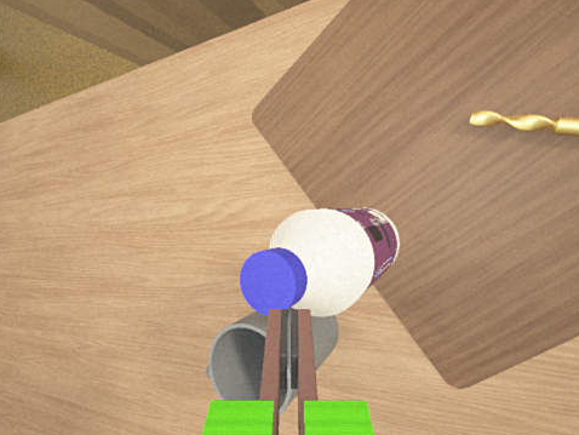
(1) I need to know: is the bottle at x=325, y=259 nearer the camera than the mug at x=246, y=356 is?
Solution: yes
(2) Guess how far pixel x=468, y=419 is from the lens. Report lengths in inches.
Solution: 11.0 inches
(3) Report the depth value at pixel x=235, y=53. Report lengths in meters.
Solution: 0.376 meters
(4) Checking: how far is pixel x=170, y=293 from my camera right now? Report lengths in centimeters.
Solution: 43.7 centimeters
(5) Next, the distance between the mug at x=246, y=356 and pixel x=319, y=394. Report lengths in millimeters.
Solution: 99 millimeters
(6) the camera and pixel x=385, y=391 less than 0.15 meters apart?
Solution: no
